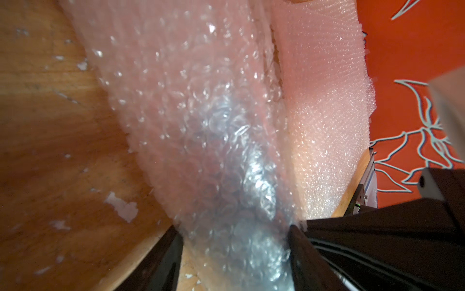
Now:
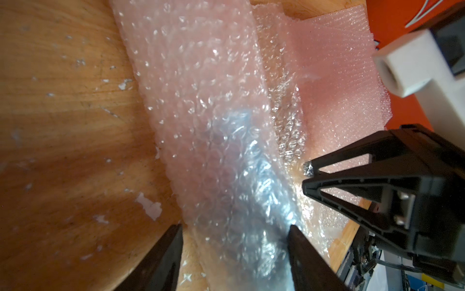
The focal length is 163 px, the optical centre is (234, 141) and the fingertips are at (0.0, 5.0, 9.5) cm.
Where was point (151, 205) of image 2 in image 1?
[125, 205]
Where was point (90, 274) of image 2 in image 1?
[49, 289]
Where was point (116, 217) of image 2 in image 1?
[80, 222]
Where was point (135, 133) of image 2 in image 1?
[102, 123]
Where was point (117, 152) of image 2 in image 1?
[79, 145]
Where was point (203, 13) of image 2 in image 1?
out of view
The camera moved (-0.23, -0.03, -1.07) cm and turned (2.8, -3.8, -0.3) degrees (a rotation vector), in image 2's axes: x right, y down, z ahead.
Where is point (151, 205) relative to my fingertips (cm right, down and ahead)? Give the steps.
Match in image 1: (125, 205)
Lens distortion: small
With the camera's turn undone = (125, 205) rotated by (-2.8, 3.8, 0.3) degrees = (138, 211)
Disparity in x = 138 - 151 = -13 px
Pixels from centre = 138 - 234 = -96 px
Depth = (focal length * move right - pixels from centre * move ahead) / disparity = (163 * (-0.23) - (-96) * (-1.07)) / (-13) = (-37.49 - 102.72) / (-13) = -140.21 / (-13) = 10.8 cm
Right of the camera: about -5.5 cm
Down from the camera: about 4.0 cm
From the fingertips = (right, down, depth) - fingertips = (-5.5, 4.0, 10.8) - (0.0, 5.0, 9.5) = (-5.5, -1.0, 1.3) cm
Between the fingers? no
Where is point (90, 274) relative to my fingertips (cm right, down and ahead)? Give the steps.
Match in image 1: (49, 289)
Lens distortion: small
With the camera's turn undone = (49, 289) rotated by (-2.8, 3.8, 0.3) degrees = (64, 292)
Disparity in x = 64 - 90 = -26 px
Pixels from centre = 64 - 234 = -170 px
Depth = (focal length * move right - pixels from centre * move ahead) / disparity = (163 * (-0.23) - (-170) * (-1.07)) / (-26) = (-37.49 - 181.9) / (-26) = -219.39 / (-26) = 8.4 cm
Right of the camera: about -7.4 cm
Down from the camera: about 6.5 cm
From the fingertips = (right, down, depth) - fingertips = (-7.4, 6.5, 8.4) - (0.0, 5.0, 9.5) = (-7.4, 1.5, -1.1) cm
Between the fingers? no
